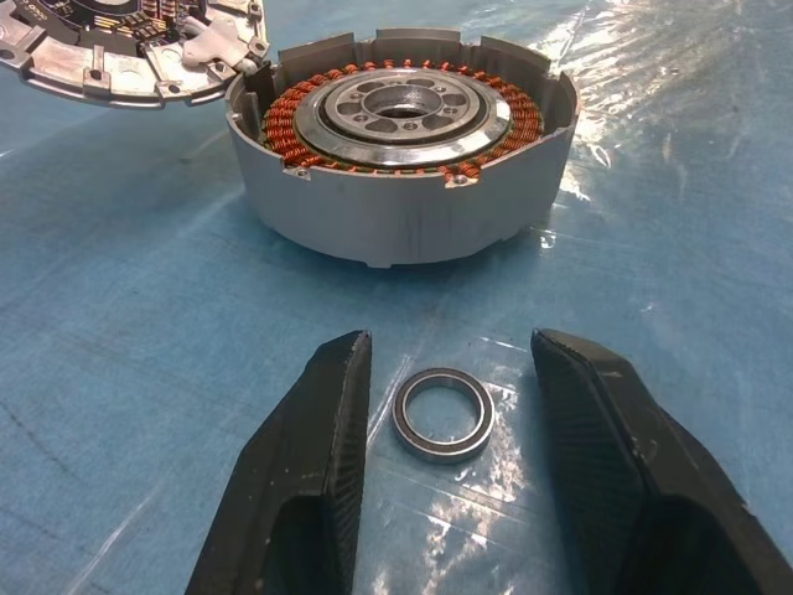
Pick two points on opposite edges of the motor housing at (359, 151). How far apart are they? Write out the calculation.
True span ≈ 8.1 cm
Edges: (241, 164), (574, 128)
Span in the image = √((574 - 241)² + (164 - 128)²) = 335 px
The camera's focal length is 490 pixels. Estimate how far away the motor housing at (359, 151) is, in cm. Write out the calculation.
Distance from the camera = focal length × true span / span in the image = 490 × 8.1 / 335 = 11.8 cm
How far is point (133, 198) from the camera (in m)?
0.156
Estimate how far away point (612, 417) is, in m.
0.077
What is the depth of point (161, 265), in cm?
13.4
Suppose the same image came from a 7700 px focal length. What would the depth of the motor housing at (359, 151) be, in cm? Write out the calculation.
Distance from the camera = focal length × true span / span in the image = 7700 × 8.1 / 335 = 186.2 cm
